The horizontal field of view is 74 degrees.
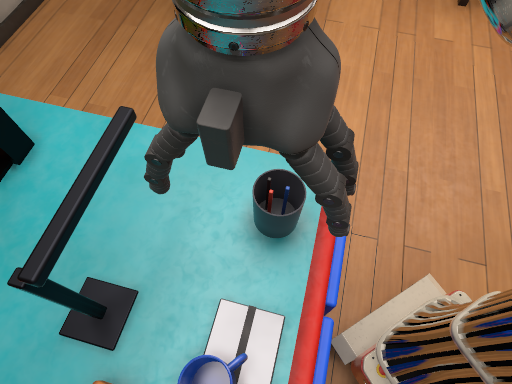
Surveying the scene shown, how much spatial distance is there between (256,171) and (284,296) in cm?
31.6

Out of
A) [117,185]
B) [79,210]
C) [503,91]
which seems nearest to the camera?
[79,210]

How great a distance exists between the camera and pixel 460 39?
2.427 metres

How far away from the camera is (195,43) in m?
0.140

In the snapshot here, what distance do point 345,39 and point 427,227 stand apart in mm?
1456

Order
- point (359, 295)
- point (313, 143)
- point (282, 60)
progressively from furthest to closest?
point (359, 295)
point (313, 143)
point (282, 60)

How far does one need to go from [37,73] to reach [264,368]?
2.411 m

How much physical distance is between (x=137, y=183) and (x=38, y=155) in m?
0.283

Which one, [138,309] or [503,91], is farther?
[503,91]

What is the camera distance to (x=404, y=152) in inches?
76.82

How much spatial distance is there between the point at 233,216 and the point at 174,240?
0.146 metres

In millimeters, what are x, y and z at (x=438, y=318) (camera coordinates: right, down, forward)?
(581, 402, 1083)

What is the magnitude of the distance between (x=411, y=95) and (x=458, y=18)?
0.938 m

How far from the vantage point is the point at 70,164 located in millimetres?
873

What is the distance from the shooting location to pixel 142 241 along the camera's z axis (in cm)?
77.5

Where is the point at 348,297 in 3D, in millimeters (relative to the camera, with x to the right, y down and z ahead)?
(424, 483, 1560)

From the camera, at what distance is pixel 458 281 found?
160.0 centimetres

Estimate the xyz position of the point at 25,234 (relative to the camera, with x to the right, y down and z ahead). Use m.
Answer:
(-0.529, 0.097, 0.781)

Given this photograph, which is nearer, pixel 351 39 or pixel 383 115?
pixel 383 115

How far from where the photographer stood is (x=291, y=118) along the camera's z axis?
0.159m

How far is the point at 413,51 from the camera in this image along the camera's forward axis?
2362mm

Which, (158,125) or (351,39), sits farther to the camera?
(351,39)

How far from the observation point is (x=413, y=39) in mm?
2422
